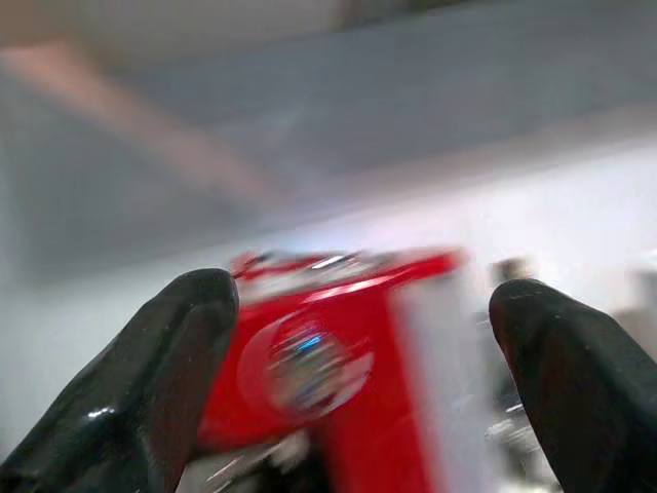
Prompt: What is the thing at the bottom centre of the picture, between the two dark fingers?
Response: A red machine with shiny metal parts

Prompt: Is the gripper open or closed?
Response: The gripper is open, with a wide gap between its fingers.

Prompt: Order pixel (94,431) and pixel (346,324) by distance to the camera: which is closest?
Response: pixel (94,431)

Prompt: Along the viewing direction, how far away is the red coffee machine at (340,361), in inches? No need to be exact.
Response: roughly 11 inches

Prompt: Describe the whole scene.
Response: Two glossy black gripper fingers reach in from the lower left and lower right of a blurry view. Between them is a bright red object with a round metallic part on it, and some shiny silvery items are to its right. Behind are a pale white surface and a grey area, with a blurred skin-toned streak at the upper left.

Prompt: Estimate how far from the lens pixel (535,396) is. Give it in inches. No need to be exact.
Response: roughly 3 inches

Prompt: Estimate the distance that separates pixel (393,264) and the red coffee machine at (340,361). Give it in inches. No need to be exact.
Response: roughly 3 inches

